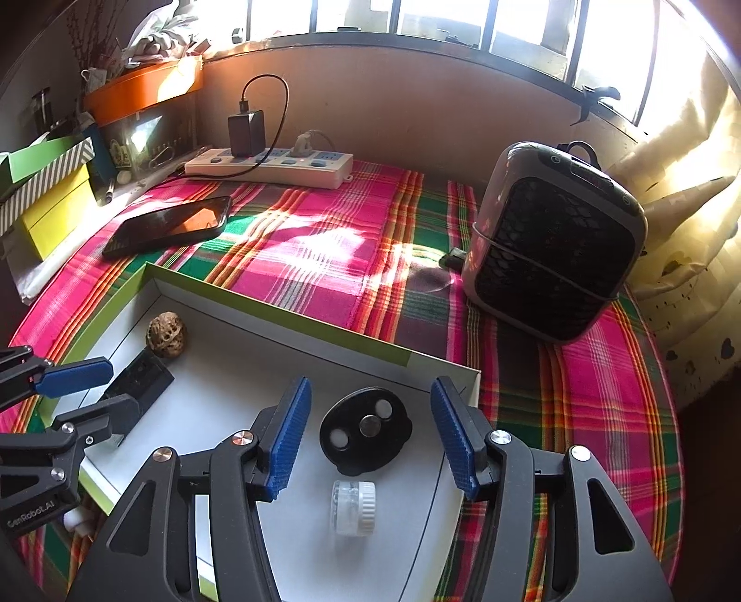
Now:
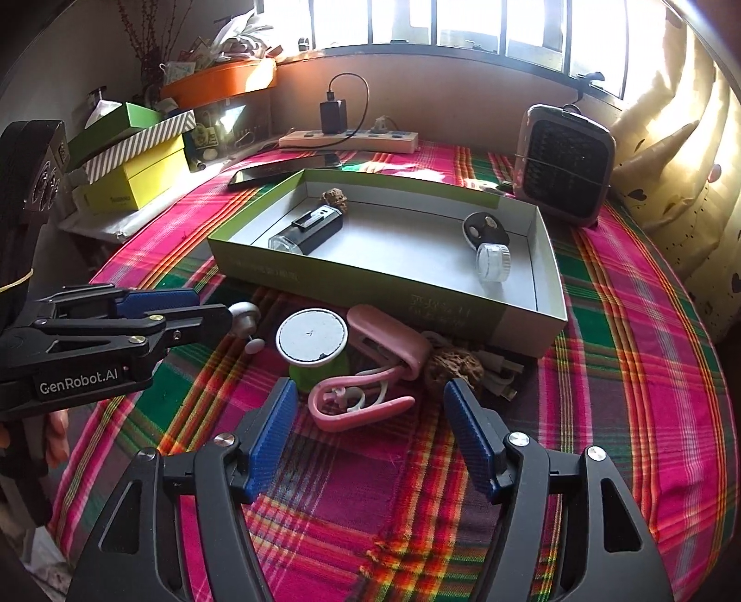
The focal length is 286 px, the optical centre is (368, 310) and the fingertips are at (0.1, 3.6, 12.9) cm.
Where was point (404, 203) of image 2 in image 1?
[265, 329]
